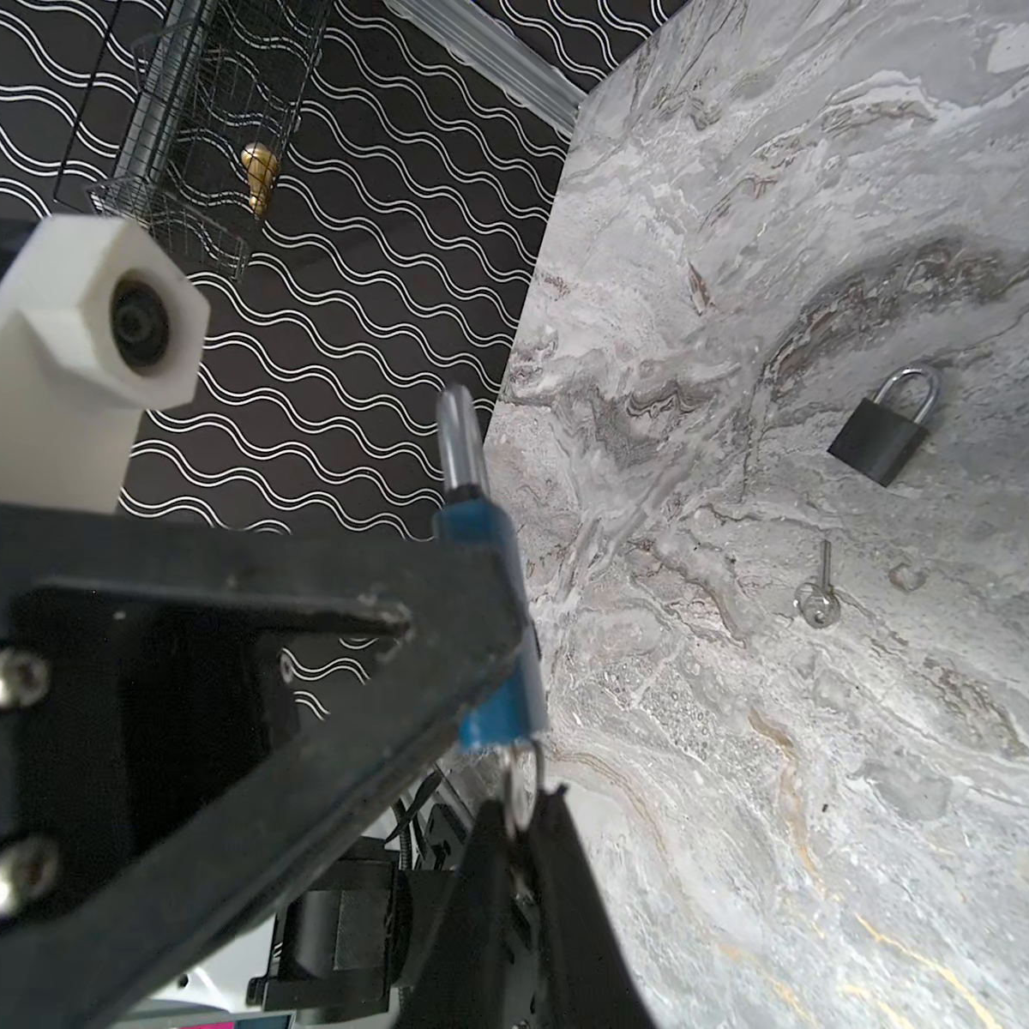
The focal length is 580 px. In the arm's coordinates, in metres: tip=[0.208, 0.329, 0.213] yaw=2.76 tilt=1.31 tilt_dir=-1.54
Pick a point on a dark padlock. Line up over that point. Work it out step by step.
Dark padlock: pixel (879, 437)
Where the gripper would land: (515, 829)
Error right in the picture ≈ 0.016 m
Error up in the picture ≈ 0.156 m
Picture right, in the arm's axes = (cos(yaw), sin(yaw)) = (cos(2.76), sin(2.76)) = (-0.928, 0.372)
Picture up, in the arm's axes = (-sin(yaw), cos(yaw)) = (-0.372, -0.928)
Move = error right * picture right + error up * picture up = 0.016 * (-0.928, 0.372) + 0.156 * (-0.372, -0.928) = (-0.073, -0.139) m
Goal = tip + move = (0.208, 0.329) + (-0.073, -0.139) = (0.135, 0.190) m
Length of the move = sqrt((-0.073)^2 + (-0.139)^2) = 0.157 m
Lined up already (within 0.02 m)? 0.157 >= 0.02, so no
